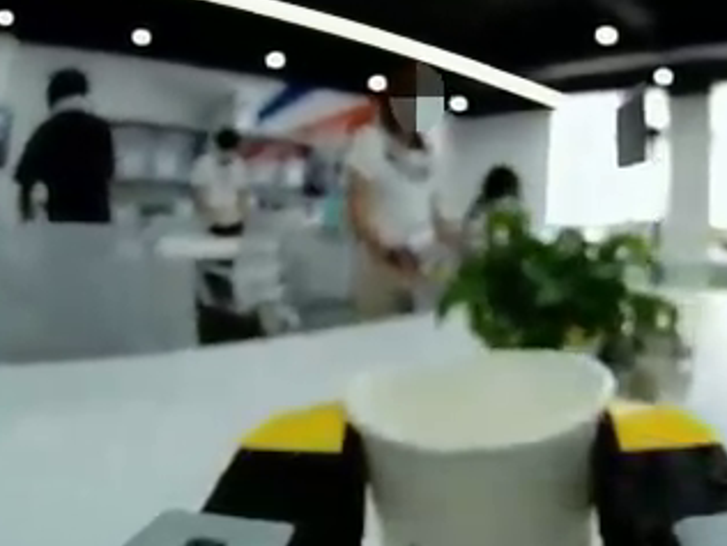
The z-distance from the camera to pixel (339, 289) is 2964 millimetres.
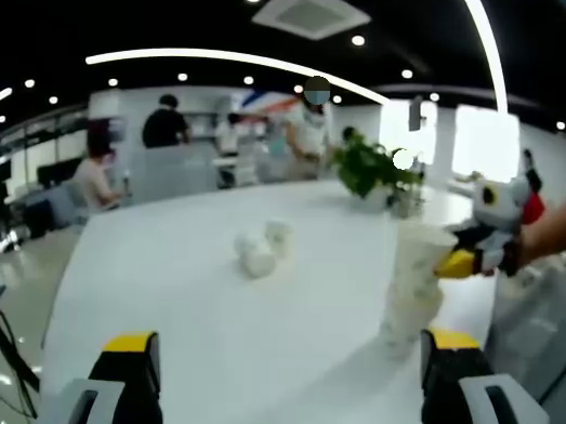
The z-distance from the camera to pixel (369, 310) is 332 millimetres.
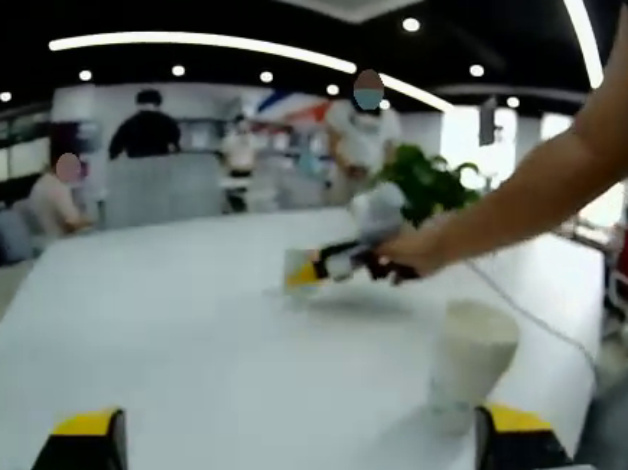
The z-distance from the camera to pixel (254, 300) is 473 millimetres.
